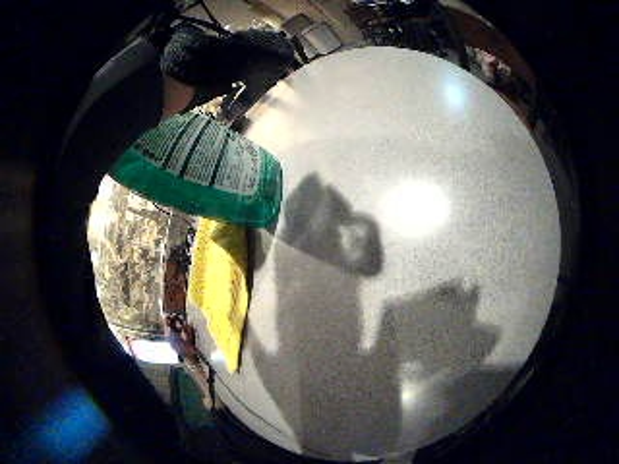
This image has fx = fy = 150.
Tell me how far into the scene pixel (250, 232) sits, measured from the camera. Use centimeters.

14.8 cm

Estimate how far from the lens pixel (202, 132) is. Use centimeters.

6.7 cm

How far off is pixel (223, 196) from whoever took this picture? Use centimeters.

8.0 cm

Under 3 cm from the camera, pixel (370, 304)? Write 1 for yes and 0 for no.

0

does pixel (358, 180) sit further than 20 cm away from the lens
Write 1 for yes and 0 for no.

0

